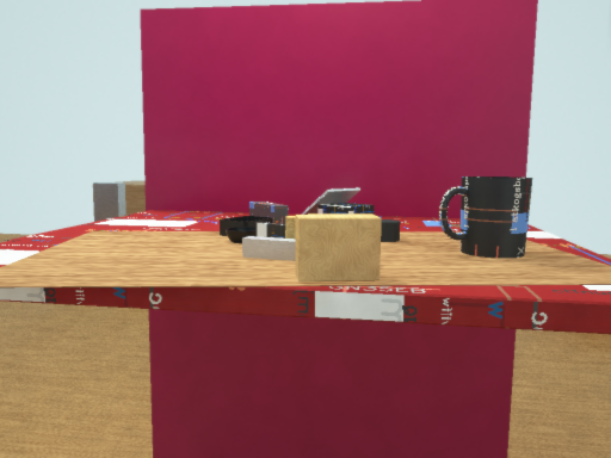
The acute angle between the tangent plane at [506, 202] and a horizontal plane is 88°.
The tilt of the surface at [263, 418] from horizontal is 90°.
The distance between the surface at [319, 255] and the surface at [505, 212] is 273 millimetres.
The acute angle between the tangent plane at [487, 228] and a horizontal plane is 88°.
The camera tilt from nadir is 83°.
